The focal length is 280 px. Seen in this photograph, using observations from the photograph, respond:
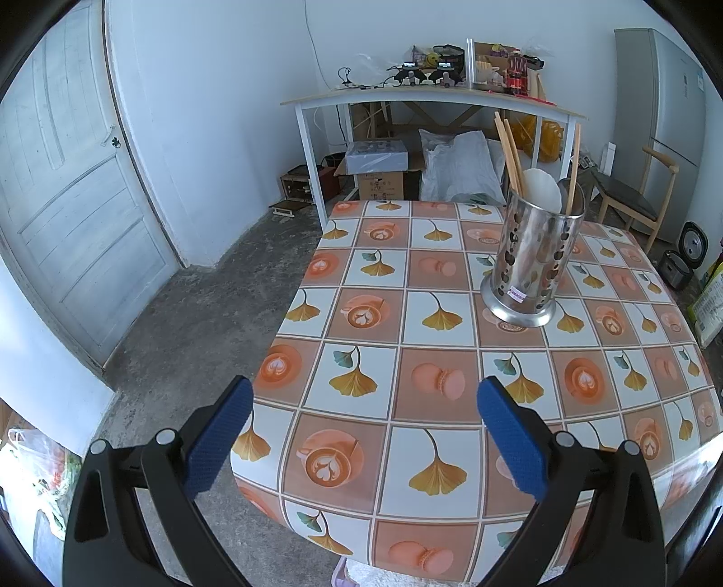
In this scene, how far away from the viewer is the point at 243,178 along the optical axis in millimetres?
1456

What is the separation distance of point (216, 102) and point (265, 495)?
1734 millimetres

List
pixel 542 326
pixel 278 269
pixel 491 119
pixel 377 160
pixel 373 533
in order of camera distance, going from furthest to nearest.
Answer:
1. pixel 491 119
2. pixel 278 269
3. pixel 377 160
4. pixel 542 326
5. pixel 373 533

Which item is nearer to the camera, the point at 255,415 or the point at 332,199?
the point at 255,415

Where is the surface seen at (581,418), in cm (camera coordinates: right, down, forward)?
(24.7, 12.9, 22.0)

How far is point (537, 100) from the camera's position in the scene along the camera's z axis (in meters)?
0.757

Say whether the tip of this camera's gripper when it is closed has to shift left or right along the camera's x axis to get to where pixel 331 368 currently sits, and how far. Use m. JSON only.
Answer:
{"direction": "left", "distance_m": 0.036}

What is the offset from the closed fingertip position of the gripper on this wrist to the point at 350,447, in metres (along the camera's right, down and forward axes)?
(-0.011, 0.106, 0.116)

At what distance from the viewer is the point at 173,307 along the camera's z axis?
1.174 m

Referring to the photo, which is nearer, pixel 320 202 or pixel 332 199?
pixel 320 202

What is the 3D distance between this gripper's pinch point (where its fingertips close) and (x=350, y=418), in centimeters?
16.3

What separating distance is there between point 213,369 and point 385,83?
59.70 inches

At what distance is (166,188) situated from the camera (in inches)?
41.88

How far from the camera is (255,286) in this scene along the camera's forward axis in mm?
1204

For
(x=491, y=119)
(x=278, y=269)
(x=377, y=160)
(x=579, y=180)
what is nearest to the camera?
(x=377, y=160)

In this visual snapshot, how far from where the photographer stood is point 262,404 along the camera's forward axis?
0.940 ft

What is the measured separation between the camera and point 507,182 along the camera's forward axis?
1.409 m

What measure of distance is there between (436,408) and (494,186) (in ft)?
4.945

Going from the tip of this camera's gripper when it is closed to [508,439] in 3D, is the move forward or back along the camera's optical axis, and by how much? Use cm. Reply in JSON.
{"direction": "back", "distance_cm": 5.3}

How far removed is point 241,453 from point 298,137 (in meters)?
2.161

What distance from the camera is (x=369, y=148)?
47.84 inches

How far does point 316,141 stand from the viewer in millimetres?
2015

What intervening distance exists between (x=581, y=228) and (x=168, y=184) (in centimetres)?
164.7

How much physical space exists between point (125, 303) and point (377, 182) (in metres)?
1.457

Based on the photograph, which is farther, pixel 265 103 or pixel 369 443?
pixel 265 103

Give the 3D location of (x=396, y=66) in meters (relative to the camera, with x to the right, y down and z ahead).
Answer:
(0.181, -1.238, 1.045)

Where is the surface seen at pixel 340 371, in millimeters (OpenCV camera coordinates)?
(-25, 78, 313)
